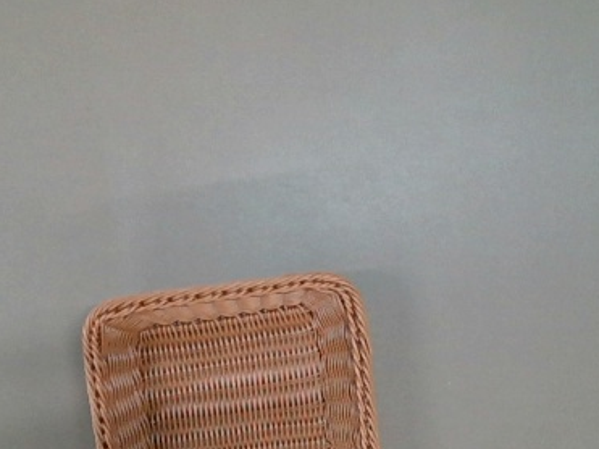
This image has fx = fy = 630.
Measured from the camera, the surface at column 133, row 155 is 588 millimeters away.
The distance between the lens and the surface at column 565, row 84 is 616 millimeters.
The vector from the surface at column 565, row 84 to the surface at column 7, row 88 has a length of 527 millimeters.
